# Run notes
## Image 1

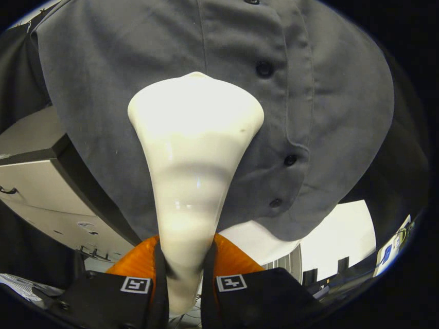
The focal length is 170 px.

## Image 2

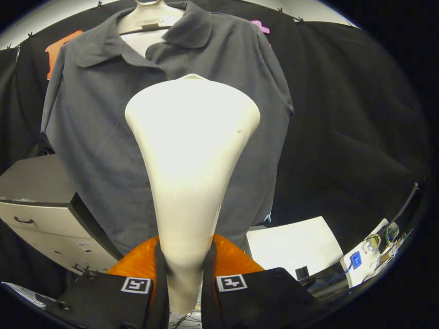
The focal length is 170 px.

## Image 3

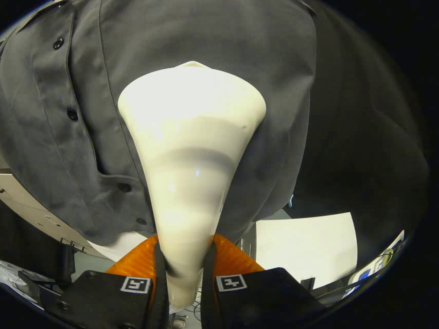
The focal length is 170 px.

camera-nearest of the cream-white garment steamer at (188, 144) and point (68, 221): cream-white garment steamer at (188, 144)
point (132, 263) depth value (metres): 0.08
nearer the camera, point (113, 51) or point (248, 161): point (113, 51)
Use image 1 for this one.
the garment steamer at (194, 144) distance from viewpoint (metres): 0.10
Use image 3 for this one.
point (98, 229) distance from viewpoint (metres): 0.24
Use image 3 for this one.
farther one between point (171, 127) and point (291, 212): point (291, 212)
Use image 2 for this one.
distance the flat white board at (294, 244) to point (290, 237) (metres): 0.05
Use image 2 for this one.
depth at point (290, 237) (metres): 0.69
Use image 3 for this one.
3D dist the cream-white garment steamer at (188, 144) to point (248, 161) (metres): 0.08
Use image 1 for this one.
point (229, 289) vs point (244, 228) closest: point (229, 289)
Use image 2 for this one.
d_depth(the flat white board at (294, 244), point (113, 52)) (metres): 0.49
